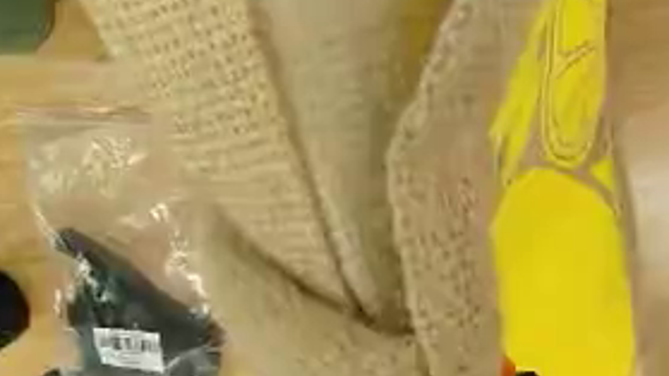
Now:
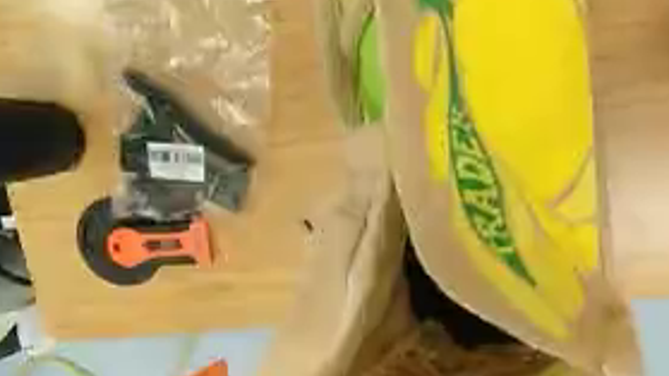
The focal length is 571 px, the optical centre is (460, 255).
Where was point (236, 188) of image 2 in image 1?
[203, 370]
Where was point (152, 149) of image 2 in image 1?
[100, 335]
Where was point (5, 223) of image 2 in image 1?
out of view
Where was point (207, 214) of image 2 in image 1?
out of view
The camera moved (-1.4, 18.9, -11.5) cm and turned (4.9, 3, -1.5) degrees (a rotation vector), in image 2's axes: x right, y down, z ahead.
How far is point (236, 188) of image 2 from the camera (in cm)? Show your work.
Match in image 1: (203, 370)
Lens distortion: small
With the camera's turn undone = (203, 370) rotated by (-4.9, -3, 1.5) degrees = (156, 418)
Parallax in y = 418 - 188 = 230 px
Pixels from centre = 418 - 255 = 163 px
Depth = (focal length * move down - pixels from centre * move ahead) / parallax = (571 * 18.9 - 163 * (-11.5)) / 230 = (10791.9 - (-1874.5)) / 230 = 12666.4 / 230 = 55.1 cm
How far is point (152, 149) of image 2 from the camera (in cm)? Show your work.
Match in image 1: (100, 335)
Lens distortion: small
With the camera's turn undone = (100, 335) rotated by (-4.9, -3, 1.5) degrees = (48, 379)
Parallax in y = 379 - 149 = 230 px
Pixels from centre = 379 - 255 = 124 px
Depth = (focal length * move down - pixels from centre * move ahead) / parallax = (571 * 18.9 - 124 * (-11.5)) / 230 = (10791.9 - (-1426)) / 230 = 12217.9 / 230 = 53.1 cm
